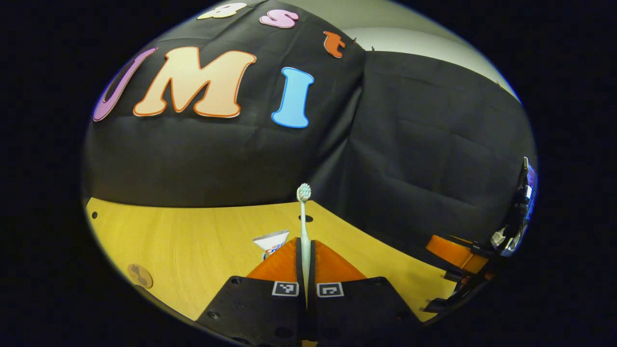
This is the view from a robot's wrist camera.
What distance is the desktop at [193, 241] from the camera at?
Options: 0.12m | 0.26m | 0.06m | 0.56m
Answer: 0.26m
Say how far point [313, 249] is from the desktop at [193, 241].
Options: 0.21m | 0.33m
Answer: 0.33m
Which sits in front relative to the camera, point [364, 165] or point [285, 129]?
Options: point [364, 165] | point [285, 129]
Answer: point [285, 129]
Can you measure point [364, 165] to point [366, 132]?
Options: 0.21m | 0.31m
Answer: 0.21m
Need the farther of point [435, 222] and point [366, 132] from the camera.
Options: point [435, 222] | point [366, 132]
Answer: point [366, 132]
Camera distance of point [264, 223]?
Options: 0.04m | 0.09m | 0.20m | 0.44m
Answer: 0.44m
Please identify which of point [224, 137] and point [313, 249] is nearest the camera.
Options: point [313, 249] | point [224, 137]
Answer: point [313, 249]
